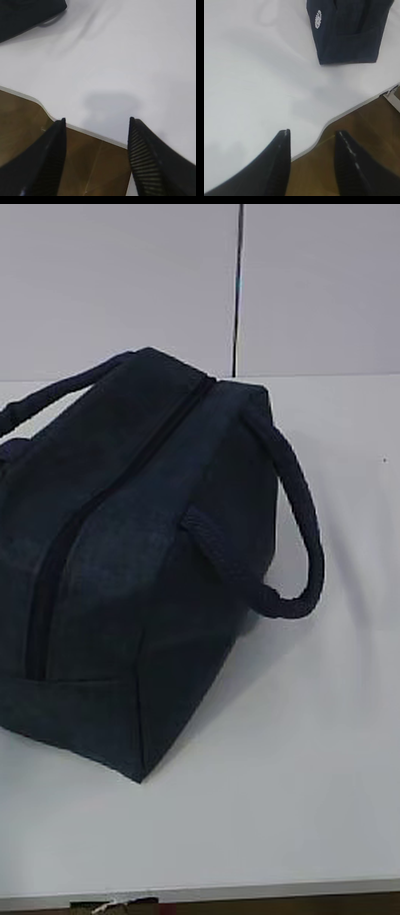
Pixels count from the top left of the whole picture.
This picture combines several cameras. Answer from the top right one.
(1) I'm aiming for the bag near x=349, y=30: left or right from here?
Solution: Right
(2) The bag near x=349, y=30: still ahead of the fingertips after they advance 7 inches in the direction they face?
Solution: Yes
